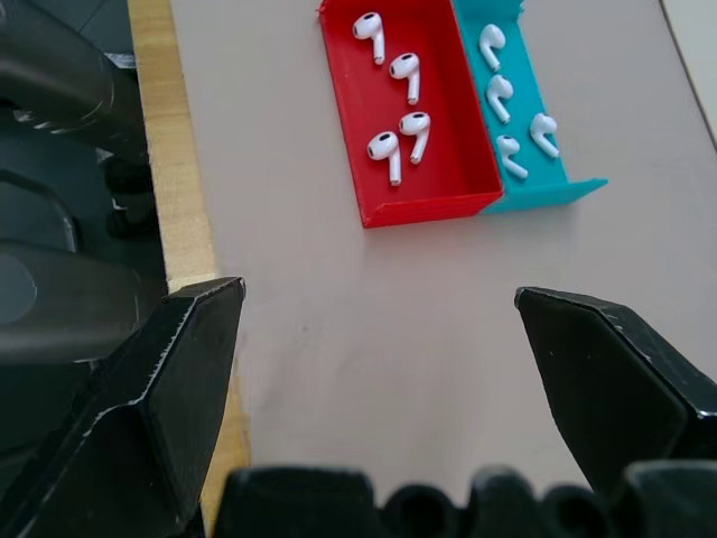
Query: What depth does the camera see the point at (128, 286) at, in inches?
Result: 16.4 in.
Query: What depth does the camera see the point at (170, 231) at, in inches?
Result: 9.0 in.
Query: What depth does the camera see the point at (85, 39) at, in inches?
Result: 18.3 in.
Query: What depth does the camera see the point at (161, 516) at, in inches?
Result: 2.5 in.
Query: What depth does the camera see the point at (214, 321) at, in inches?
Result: 3.3 in.
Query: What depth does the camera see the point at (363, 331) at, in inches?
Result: 9.3 in.
